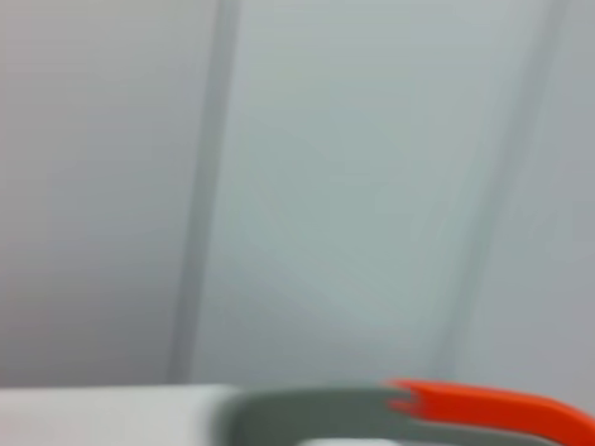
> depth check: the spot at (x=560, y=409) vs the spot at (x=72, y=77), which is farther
the spot at (x=72, y=77)
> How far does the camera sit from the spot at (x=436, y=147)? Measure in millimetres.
725 millimetres
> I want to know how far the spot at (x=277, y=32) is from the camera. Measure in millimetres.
666 millimetres
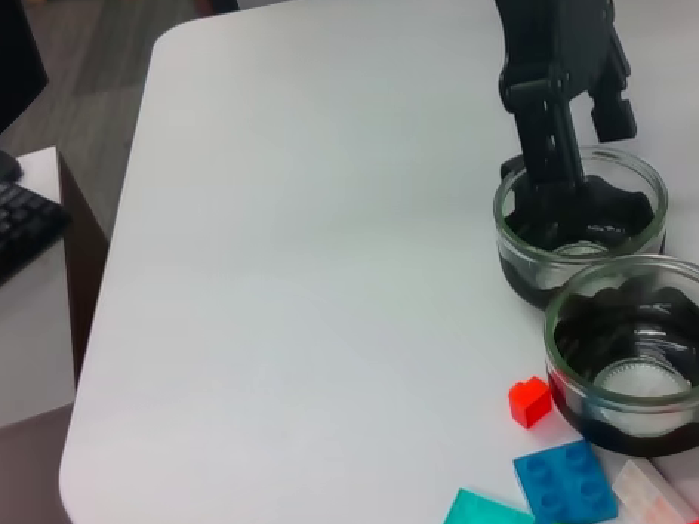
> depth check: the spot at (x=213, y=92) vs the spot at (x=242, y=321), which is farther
the spot at (x=213, y=92)
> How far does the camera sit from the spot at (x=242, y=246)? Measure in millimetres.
497 millimetres
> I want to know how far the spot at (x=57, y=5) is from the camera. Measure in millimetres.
2524 millimetres
